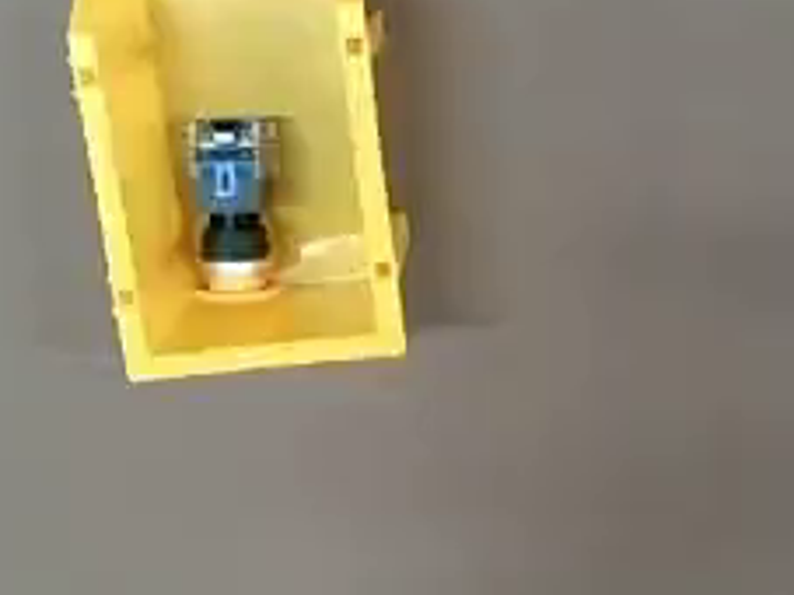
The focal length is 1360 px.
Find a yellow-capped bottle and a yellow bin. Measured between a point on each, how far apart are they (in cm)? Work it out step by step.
Yellow-capped bottle: at (229, 204), depth ≈ 56.1 cm
Yellow bin: at (138, 302), depth ≈ 52.7 cm
Gap across the image ≈ 4.8 cm
Depth gap = 56.1 - 52.7 = 3.4 cm
Total distance = sqrt(gap across the image^2 + depth gap^2) = sqrt(4.8^2 + 3.4^2) = 5.9 cm
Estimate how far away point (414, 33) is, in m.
0.588
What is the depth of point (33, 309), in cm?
61.9
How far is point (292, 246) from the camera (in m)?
0.598
